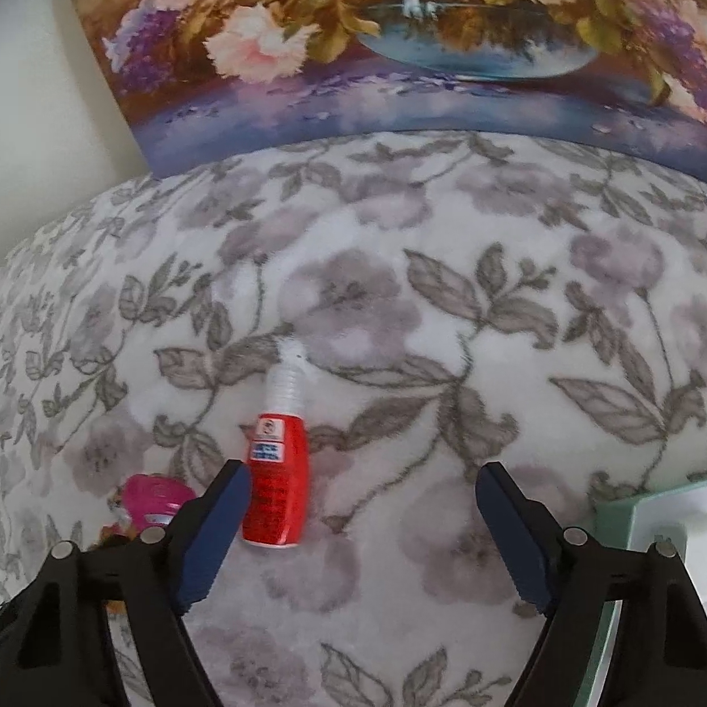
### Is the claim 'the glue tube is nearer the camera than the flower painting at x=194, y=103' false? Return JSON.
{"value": "no"}

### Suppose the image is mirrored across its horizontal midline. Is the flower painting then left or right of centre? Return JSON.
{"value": "left"}

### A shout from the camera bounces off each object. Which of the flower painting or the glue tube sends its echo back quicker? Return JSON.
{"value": "the glue tube"}

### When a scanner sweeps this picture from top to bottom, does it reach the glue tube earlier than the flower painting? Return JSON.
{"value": "no"}

